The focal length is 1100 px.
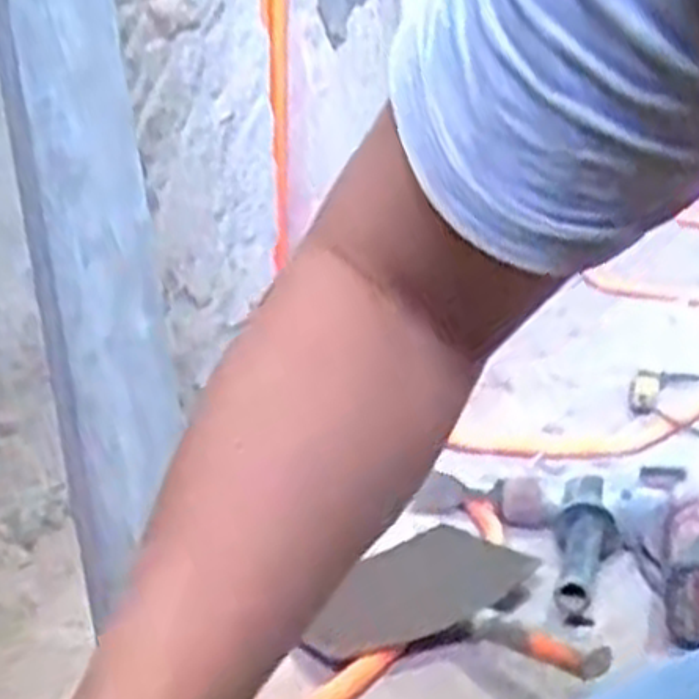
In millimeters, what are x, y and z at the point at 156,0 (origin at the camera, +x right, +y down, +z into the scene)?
(-200, -361, 1120)

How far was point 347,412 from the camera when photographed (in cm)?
38.4

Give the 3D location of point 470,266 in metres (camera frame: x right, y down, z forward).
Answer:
(0.043, -0.030, 0.388)

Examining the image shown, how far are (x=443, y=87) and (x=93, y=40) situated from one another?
1.477 feet

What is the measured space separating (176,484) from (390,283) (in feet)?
0.329

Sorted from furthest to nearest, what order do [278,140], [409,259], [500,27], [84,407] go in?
[278,140]
[84,407]
[409,259]
[500,27]

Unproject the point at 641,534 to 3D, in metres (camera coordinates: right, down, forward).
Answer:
(0.291, 0.184, 1.095)

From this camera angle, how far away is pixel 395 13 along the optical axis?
1.490m

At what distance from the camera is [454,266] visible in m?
0.386

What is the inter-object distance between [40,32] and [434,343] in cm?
37.7

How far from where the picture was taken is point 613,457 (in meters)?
1.395

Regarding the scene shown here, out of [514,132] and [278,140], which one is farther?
[278,140]

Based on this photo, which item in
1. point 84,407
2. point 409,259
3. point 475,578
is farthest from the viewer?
point 475,578

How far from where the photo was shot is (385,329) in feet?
1.260

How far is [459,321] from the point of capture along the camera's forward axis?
0.391 m

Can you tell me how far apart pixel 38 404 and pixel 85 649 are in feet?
0.802

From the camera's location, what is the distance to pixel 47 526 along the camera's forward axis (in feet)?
3.598

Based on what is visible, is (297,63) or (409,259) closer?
(409,259)

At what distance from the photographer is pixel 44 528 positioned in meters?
1.091

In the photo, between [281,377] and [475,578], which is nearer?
[281,377]

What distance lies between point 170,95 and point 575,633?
694mm

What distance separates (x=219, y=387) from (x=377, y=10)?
1.173 meters

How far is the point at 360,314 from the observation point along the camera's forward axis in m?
0.381
